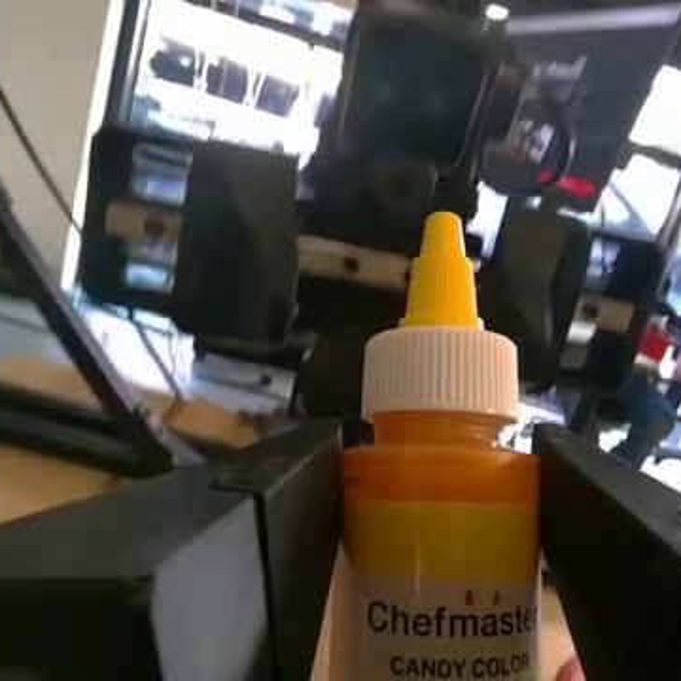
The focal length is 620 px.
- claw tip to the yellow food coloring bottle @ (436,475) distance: 0.022m
